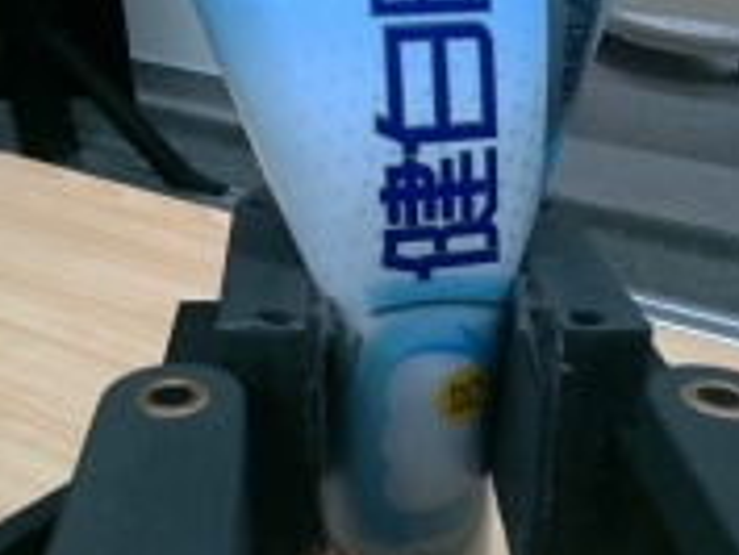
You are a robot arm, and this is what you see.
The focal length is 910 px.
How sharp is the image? Blurry and low resolution.
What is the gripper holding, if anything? It is holding a tube with large printed characters on it.
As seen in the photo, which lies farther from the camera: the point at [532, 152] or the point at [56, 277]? The point at [56, 277].
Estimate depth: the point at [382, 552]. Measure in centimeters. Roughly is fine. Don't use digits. Nine centimetres.
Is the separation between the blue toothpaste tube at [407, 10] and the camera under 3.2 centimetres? Nope.
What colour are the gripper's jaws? The gripper's jaws are dark grey or black.
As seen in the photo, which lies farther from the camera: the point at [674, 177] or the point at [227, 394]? The point at [674, 177].
